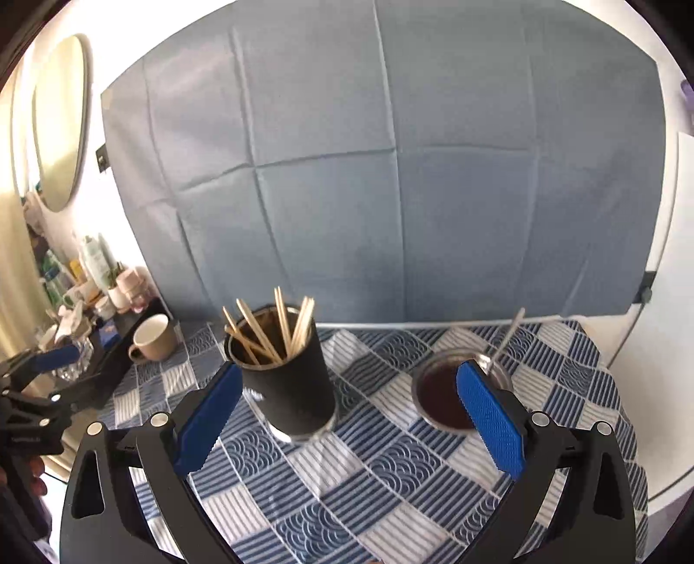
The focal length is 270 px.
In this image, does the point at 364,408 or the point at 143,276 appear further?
the point at 143,276

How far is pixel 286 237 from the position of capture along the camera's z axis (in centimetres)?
41.0

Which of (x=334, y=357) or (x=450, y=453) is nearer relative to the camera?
(x=450, y=453)

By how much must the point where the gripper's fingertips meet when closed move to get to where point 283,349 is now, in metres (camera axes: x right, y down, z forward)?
(-0.082, 0.042, 0.202)

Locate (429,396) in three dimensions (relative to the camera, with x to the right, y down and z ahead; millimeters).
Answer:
(115, 149, 334)

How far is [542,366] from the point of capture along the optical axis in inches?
13.76

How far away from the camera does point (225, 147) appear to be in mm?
334

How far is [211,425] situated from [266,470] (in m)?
0.286

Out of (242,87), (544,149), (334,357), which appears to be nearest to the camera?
(544,149)

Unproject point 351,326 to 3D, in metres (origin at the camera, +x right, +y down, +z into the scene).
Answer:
(0.011, 0.073, 0.500)

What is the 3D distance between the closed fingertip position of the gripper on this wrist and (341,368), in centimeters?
31.0

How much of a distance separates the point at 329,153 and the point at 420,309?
0.295 metres

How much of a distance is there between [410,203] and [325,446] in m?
0.351

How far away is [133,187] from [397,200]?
1.706 ft

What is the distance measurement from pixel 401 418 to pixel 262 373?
0.206 m

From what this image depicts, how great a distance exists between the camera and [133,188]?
1.287ft

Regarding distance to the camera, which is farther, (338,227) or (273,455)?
(338,227)

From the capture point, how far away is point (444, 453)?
10.91 inches

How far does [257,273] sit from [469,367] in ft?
1.380

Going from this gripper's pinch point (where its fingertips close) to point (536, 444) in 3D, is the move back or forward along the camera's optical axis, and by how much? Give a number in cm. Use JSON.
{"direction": "back", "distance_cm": 7.6}

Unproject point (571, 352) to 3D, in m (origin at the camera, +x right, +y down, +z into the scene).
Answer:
(0.417, 0.118, 0.351)

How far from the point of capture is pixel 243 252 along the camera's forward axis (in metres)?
0.439

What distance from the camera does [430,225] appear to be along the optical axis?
14.26 inches

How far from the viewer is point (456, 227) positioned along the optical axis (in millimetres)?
357

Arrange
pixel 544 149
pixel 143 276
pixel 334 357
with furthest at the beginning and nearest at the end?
pixel 143 276
pixel 334 357
pixel 544 149

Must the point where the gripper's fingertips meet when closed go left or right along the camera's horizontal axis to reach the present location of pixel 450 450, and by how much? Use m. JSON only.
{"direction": "right", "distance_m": 0.133}

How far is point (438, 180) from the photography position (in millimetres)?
323
